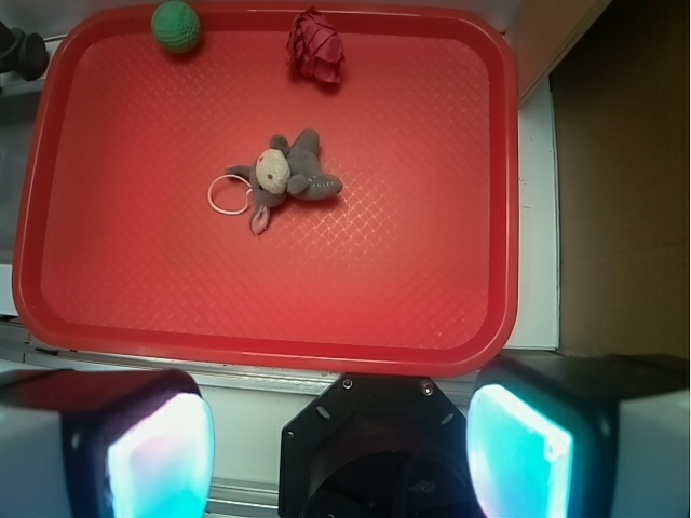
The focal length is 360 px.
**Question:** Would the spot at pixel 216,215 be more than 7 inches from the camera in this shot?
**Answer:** yes

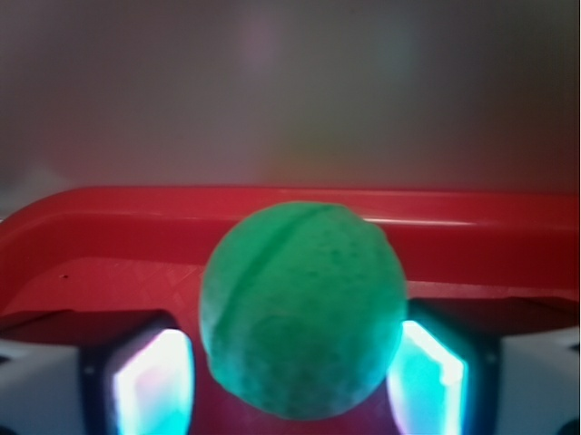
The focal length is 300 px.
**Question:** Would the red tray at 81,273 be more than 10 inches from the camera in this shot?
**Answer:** no

